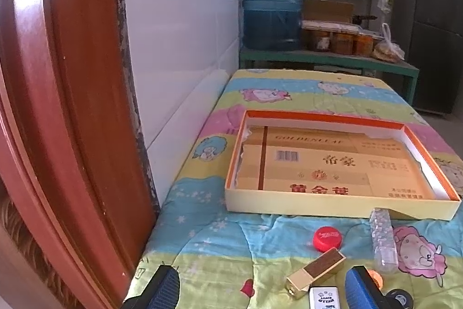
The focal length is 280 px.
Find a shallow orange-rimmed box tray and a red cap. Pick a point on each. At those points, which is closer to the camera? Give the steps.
Shallow orange-rimmed box tray: pixel (286, 167), depth ≈ 39.5 cm
Red cap: pixel (327, 237), depth ≈ 28.9 cm
Depths: 28.9 < 39.5
Closer to the camera: red cap
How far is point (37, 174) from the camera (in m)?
0.185
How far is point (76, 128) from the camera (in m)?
0.176
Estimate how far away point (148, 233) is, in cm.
30.4
